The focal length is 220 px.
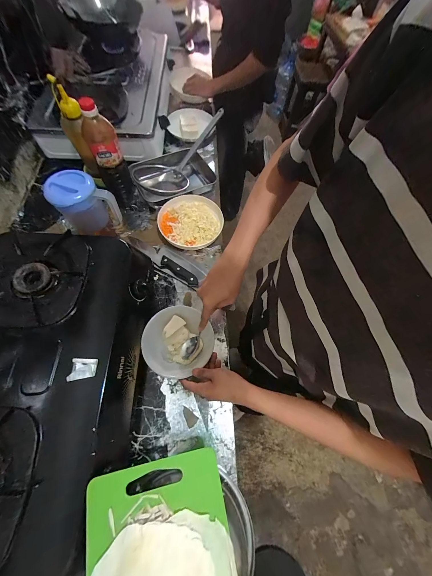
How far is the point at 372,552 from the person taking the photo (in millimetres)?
1069

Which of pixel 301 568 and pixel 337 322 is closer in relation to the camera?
pixel 337 322

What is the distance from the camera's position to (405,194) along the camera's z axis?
187mm

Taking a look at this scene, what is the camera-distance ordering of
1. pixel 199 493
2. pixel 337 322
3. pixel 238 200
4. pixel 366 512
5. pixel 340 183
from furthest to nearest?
1. pixel 238 200
2. pixel 366 512
3. pixel 199 493
4. pixel 337 322
5. pixel 340 183

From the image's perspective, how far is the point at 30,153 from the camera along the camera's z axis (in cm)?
71.2

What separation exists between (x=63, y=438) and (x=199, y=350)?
0.36 meters

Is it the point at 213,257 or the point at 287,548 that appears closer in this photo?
the point at 213,257

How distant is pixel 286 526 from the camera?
39.90 inches

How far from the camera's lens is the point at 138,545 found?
0.979ft

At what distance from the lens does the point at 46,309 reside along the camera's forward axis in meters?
0.43

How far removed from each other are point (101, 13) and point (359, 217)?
165.2 centimetres

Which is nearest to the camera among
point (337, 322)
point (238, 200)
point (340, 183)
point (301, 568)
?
point (340, 183)

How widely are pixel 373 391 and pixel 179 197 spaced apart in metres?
0.65

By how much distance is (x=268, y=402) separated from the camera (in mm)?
362

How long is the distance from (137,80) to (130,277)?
0.79 meters

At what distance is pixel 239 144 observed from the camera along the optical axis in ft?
3.98

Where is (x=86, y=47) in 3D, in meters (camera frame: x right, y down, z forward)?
(-0.549, -1.016, 0.918)

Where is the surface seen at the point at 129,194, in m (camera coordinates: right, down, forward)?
(-0.265, -0.286, 0.665)

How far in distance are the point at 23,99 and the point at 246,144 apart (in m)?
0.99

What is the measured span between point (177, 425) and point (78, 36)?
1.47 meters

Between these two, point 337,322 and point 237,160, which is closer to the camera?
point 337,322

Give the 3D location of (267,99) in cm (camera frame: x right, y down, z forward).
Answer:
(24.9, -90.8, 104.3)

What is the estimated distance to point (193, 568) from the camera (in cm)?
30.0
